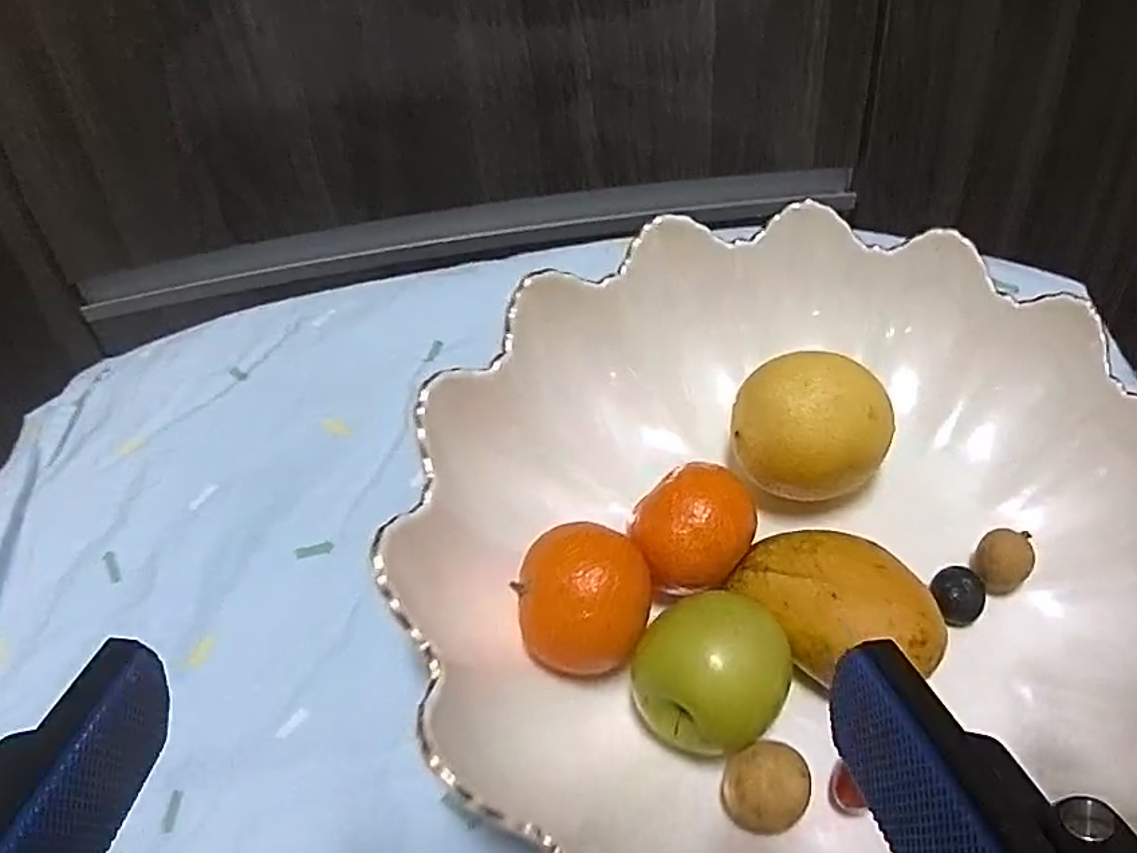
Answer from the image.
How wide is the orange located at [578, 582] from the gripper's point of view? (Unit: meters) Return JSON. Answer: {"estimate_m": 0.041}
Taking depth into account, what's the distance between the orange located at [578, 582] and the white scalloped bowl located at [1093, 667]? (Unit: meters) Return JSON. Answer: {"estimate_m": 0.188}
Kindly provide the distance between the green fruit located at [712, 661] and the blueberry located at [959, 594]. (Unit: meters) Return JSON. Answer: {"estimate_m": 0.105}
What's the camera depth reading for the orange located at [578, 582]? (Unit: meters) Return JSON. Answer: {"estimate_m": 0.244}
